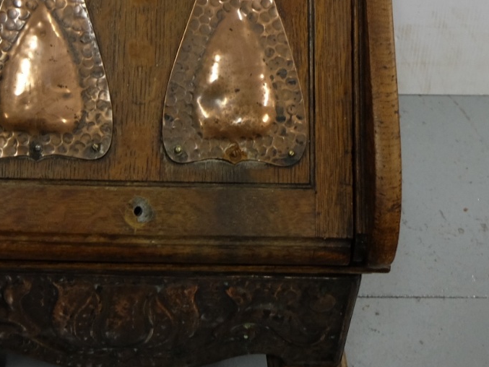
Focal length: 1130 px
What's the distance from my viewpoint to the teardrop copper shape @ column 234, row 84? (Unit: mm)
873 millimetres

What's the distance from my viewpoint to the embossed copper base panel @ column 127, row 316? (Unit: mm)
897 millimetres

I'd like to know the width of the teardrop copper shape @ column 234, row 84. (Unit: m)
0.058 metres

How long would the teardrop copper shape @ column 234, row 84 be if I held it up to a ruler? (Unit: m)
0.098 metres

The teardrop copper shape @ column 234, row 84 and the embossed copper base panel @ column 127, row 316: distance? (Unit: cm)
20.3 centimetres

